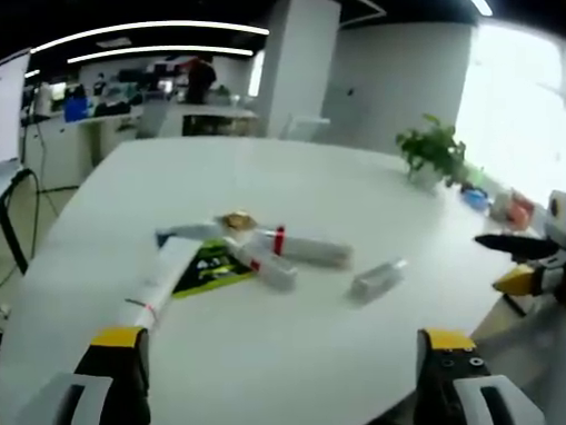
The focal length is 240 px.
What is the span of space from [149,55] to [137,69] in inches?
19.96

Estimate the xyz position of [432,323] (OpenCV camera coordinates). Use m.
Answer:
(0.226, 0.163, 0.276)

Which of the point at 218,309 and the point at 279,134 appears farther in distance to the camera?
the point at 279,134

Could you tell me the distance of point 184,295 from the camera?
26.9cm

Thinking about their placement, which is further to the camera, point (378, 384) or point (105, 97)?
point (105, 97)

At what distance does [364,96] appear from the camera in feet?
9.793

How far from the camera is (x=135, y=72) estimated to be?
3.677 metres

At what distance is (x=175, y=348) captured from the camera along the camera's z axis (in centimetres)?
20.2

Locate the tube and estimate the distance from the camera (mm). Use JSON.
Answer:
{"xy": [161, 277], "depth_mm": 265}

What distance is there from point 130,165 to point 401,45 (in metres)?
3.333

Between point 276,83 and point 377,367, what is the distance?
2973 mm

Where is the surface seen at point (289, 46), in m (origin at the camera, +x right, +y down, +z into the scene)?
(0.080, -2.061, 2.403)

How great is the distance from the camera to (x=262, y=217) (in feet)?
1.563

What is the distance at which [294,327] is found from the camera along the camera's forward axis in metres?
0.258

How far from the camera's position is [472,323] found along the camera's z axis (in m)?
0.273

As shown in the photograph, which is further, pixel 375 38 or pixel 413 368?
pixel 375 38

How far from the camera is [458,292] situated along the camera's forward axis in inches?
13.59

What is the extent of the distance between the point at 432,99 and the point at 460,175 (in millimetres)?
1894
